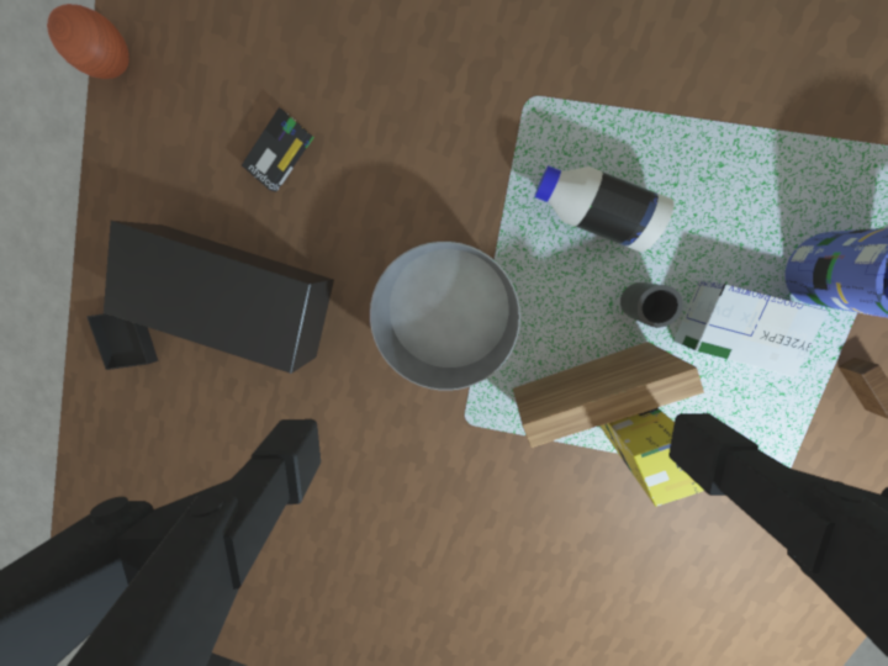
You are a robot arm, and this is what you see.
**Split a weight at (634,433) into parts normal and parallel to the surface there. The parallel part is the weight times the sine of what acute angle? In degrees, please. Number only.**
90

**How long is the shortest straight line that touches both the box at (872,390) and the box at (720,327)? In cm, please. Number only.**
7.2

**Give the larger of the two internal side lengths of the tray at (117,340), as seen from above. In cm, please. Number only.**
6.4

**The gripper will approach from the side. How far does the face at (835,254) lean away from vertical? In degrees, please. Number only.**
1

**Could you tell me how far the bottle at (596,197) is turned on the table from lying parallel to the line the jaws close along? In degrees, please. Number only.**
21

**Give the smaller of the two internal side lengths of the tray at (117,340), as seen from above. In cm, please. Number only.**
5.5

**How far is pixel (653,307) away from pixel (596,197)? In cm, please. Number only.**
14.0

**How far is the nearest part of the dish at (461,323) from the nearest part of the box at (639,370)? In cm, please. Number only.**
4.4

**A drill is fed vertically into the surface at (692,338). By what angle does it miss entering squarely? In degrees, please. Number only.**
89

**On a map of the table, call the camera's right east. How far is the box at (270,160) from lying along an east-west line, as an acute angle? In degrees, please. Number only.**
49

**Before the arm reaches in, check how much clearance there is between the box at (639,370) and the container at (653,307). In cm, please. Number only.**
2.6

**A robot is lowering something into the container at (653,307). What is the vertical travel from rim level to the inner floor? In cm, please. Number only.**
4.3

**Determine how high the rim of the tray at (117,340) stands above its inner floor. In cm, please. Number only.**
1.2

